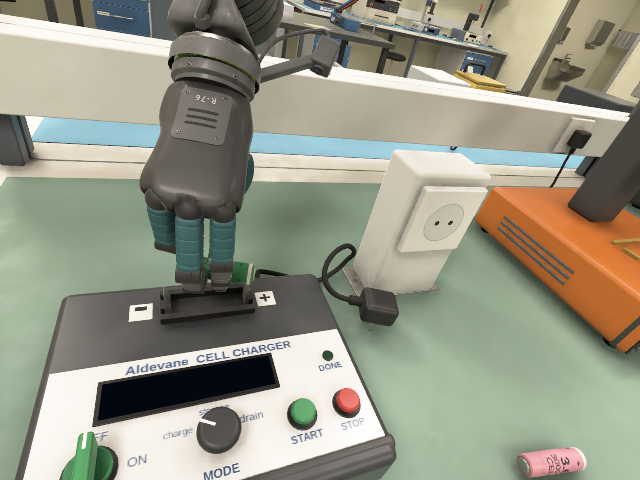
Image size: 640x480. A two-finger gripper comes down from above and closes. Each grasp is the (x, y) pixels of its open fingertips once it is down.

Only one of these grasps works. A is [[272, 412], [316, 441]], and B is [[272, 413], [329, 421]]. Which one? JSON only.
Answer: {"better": "B", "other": "slips"}

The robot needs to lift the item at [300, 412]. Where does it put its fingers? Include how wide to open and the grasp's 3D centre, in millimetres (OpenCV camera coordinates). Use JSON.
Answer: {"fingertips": [[275, 404], [327, 425]], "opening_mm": 41, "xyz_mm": [-14, 129, 260]}

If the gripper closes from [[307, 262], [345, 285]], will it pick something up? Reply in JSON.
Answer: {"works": true}

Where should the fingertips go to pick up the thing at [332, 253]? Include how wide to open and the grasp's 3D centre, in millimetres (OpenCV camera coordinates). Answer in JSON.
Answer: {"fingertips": [[316, 266], [341, 285]], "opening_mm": 37, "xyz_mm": [10, 41, 400]}

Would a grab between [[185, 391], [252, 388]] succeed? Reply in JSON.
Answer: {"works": false, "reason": "misses"}

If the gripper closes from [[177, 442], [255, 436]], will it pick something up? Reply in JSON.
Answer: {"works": true}

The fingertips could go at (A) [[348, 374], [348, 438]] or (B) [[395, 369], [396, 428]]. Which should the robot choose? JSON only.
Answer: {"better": "A", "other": "misses"}

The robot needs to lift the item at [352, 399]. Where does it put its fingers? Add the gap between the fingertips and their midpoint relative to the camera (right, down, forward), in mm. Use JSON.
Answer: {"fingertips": [[323, 390], [370, 417]], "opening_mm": 40, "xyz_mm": [21, 128, 274]}

